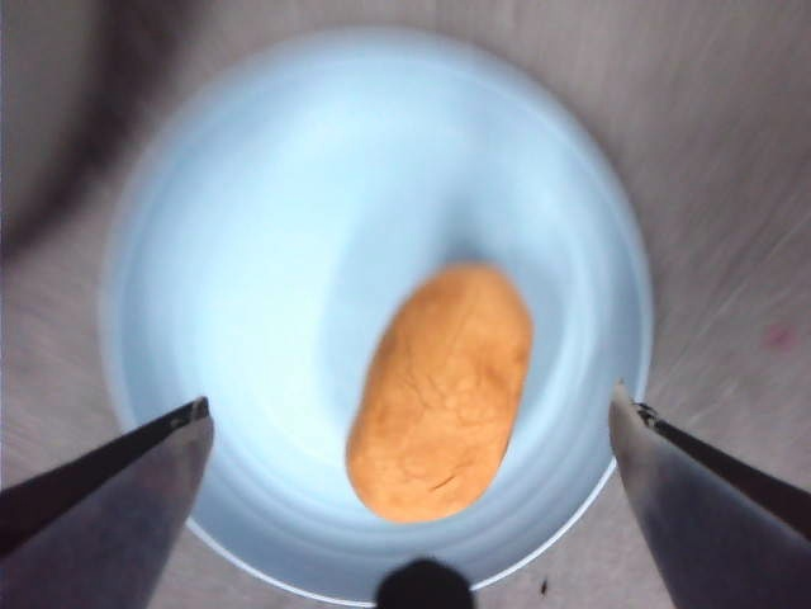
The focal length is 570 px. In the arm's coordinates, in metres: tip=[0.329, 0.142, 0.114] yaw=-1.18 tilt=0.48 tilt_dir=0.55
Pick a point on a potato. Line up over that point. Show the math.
Potato: pixel (432, 430)
Going straight down, the gripper lands at: (425, 401)
Error right in the picture ≈ 0.002 m
Error up in the picture ≈ -0.008 m
Picture right, in the arm's axes = (cos(yaw), sin(yaw)) = (cos(-1.18), sin(-1.18)) = (0.381, -0.925)
Picture up, in the arm's axes = (-sin(yaw), cos(yaw)) = (0.925, 0.381)
Move = error right · picture right + error up · picture up = 0.002 · (0.381, -0.925) + (-0.008) · (0.925, 0.381) = (-0.007, -0.005) m
New position = tip + move = (0.329, 0.142) + (-0.007, -0.005) = (0.322, 0.137) m
Distance to move = √((-0.007)² + (-0.005)²) = 0.009 m
Already lined up (within 0.02 m)? 0.009 < 0.02, so yes
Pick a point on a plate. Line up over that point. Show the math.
Plate: pixel (356, 161)
Going straight down, the gripper lands at: (425, 401)
Error right in the picture ≈ -0.030 m
Error up in the picture ≈ 0.091 m
Picture right, in the arm's axes = (cos(yaw), sin(yaw)) = (cos(-1.18), sin(-1.18)) = (0.381, -0.925)
Picture up, in the arm's axes = (-sin(yaw), cos(yaw)) = (0.925, 0.381)
Move = error right · picture right + error up · picture up = -0.030 · (0.381, -0.925) + 0.091 · (0.925, 0.381) = (0.073, 0.062) m
New position = tip + move = (0.329, 0.142) + (0.073, 0.062) = (0.402, 0.204) m
Distance to move = √(0.073² + 0.062²) = 0.096 m
Already lined up (within 0.02 m)? 0.096 ≥ 0.02, so no
